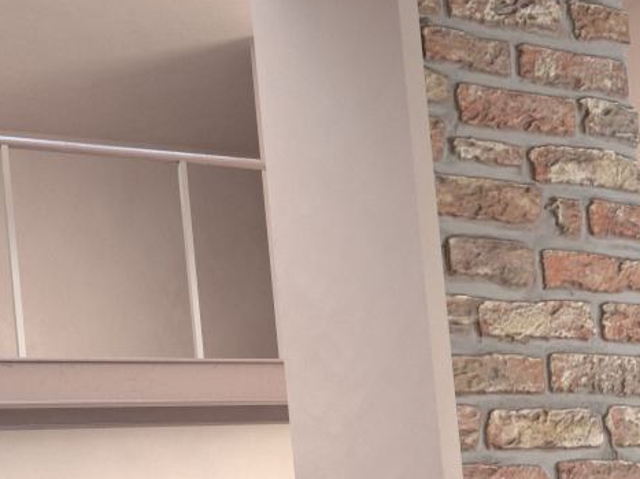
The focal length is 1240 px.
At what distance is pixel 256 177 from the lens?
30.6ft

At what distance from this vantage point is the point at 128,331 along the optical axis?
8420 millimetres

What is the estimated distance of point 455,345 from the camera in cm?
179

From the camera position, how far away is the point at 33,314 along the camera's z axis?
8090 millimetres

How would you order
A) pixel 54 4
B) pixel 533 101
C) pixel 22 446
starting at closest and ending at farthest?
pixel 533 101 → pixel 22 446 → pixel 54 4

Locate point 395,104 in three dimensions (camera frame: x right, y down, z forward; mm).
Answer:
(103, -180, 1863)

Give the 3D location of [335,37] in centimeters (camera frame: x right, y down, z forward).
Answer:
(2, -29, 201)

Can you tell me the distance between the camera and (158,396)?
5602mm

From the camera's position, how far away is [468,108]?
1.90m

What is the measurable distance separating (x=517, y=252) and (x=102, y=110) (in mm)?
6637

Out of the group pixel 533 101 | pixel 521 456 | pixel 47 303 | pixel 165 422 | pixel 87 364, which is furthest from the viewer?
pixel 47 303

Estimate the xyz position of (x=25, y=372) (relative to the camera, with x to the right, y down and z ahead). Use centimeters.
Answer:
(-126, 55, 530)

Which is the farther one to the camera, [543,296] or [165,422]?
[165,422]

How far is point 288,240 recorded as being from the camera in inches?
82.0

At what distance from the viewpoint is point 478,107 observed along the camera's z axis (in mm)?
1914

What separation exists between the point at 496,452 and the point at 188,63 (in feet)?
20.4

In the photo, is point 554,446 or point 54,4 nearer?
point 554,446

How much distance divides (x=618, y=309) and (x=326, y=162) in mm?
498

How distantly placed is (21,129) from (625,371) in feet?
22.8

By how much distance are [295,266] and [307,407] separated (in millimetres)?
229

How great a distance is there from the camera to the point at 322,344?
198 cm

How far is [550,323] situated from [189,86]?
6387mm
